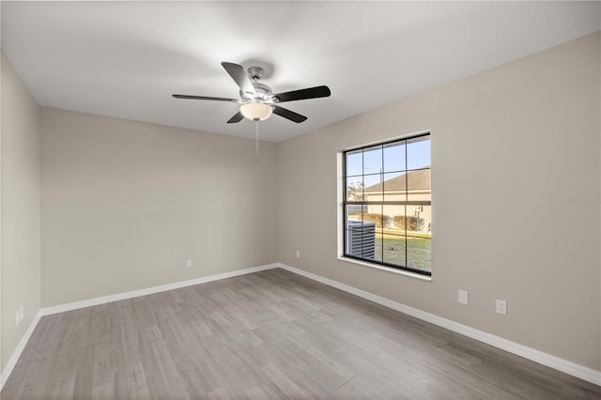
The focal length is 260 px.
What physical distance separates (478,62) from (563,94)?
68 cm

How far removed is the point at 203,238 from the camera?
445 centimetres

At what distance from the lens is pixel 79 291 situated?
3.42 m

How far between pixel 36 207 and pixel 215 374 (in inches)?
114

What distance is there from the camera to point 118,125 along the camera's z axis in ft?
12.2

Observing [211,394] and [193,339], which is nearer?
[211,394]

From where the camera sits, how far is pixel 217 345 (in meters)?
2.50

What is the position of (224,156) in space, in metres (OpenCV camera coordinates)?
(-1.35, -0.78, 4.71)

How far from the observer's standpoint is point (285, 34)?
1901 millimetres

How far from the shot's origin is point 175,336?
105 inches

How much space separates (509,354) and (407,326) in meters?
0.86

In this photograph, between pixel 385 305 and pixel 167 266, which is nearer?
pixel 385 305

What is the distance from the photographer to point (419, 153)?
10.5 ft

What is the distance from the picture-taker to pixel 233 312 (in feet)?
10.6

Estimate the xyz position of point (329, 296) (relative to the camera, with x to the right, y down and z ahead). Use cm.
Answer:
(41, 136, 372)

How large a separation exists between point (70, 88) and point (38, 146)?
3.27 ft

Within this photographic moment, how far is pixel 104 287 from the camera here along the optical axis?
11.8ft

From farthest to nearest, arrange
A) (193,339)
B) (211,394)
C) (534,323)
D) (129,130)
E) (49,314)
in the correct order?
(129,130)
(49,314)
(193,339)
(534,323)
(211,394)

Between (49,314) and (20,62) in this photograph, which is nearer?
(20,62)

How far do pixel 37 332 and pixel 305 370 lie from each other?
285cm

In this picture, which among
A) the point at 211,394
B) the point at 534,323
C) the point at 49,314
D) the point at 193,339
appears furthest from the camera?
the point at 49,314

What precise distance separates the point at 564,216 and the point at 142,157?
485 centimetres

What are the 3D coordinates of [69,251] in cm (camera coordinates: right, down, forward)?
(-295, 66, 337)
